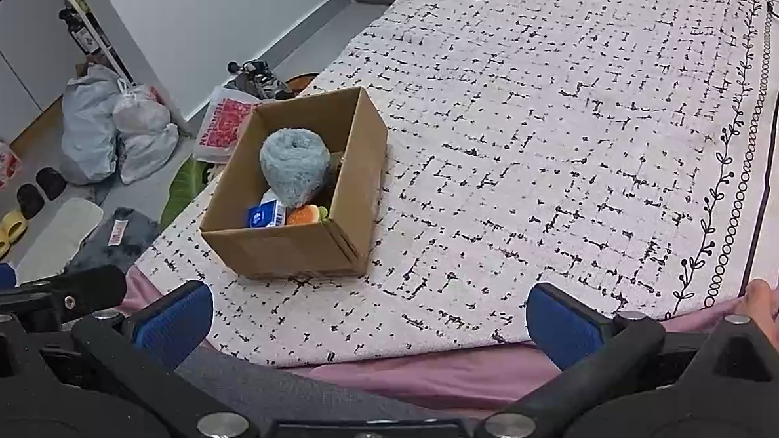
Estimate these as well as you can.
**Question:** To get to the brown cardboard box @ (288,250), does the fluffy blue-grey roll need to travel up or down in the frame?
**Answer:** down

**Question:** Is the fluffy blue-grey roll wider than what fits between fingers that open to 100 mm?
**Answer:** no

